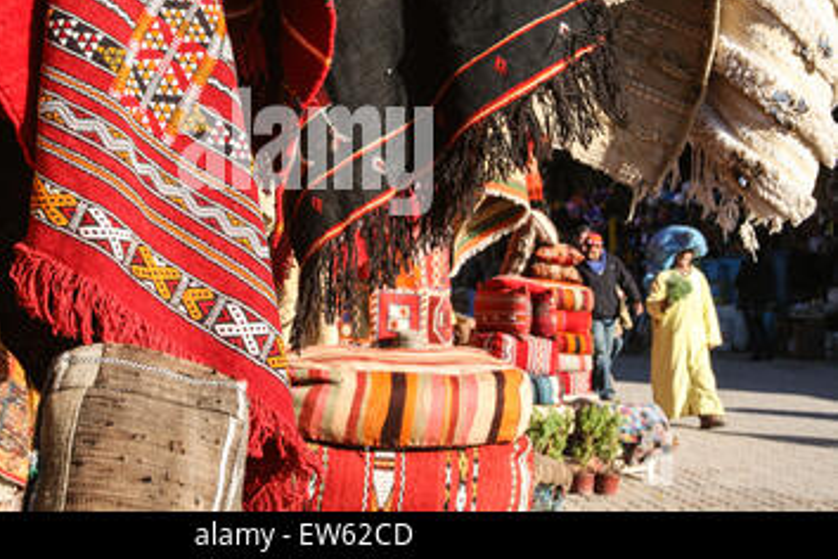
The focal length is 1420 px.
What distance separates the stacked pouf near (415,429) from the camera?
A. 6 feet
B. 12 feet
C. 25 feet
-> B
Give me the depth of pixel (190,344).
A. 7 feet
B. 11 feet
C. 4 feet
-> A
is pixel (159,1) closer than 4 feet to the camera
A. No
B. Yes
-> A
